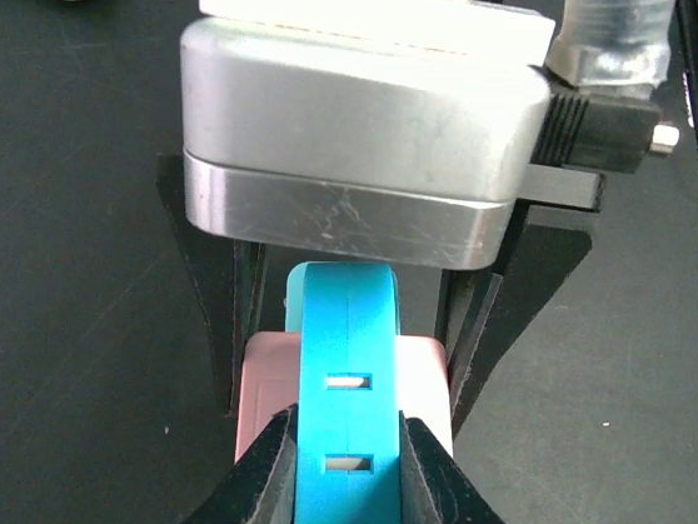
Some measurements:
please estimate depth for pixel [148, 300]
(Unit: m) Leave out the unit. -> 0.240
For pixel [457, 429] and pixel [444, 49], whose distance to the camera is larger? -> pixel [457, 429]
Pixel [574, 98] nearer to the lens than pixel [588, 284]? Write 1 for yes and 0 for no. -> 1
